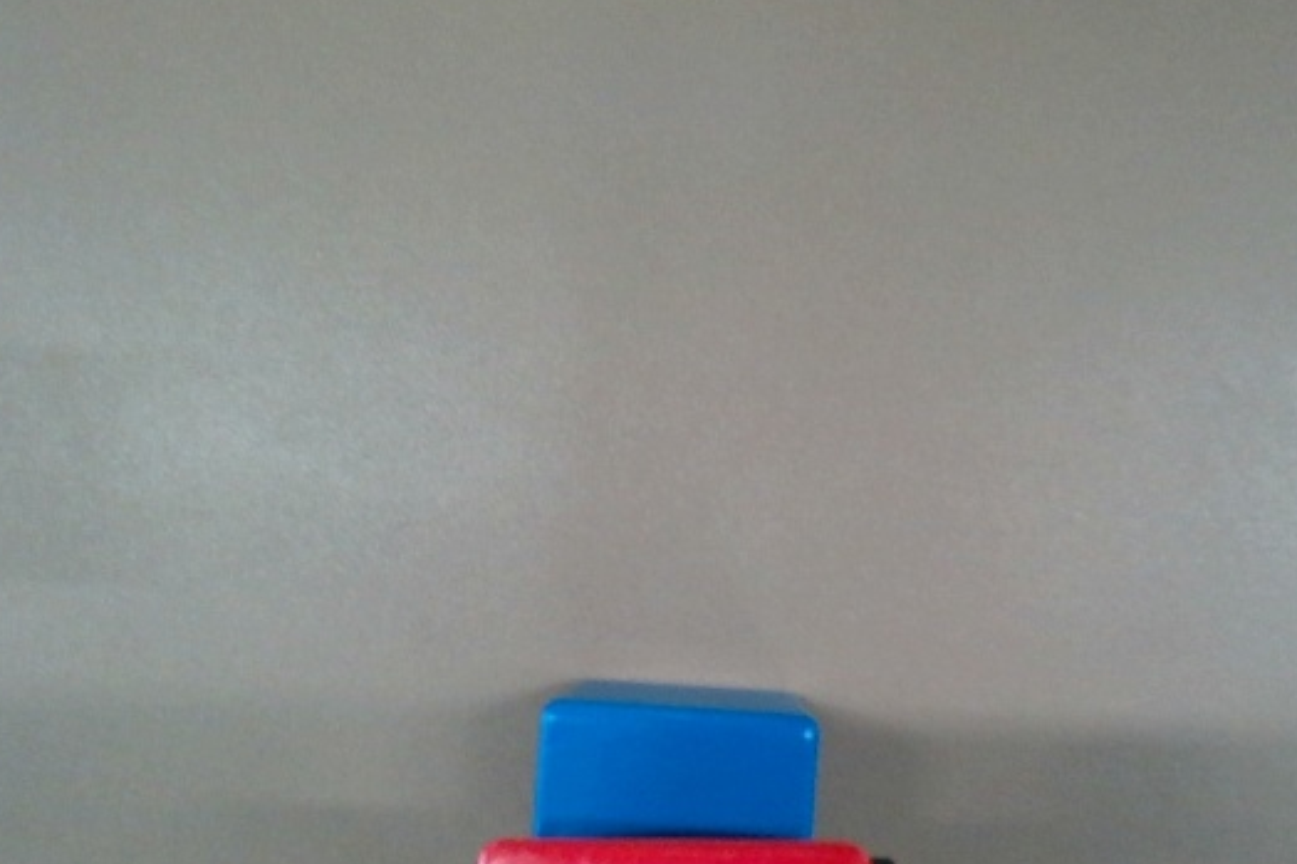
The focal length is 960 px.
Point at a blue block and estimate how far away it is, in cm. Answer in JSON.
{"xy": [642, 758], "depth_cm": 17.3}
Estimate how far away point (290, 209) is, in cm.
21.6
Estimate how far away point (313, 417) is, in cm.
21.5
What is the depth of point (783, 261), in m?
0.222
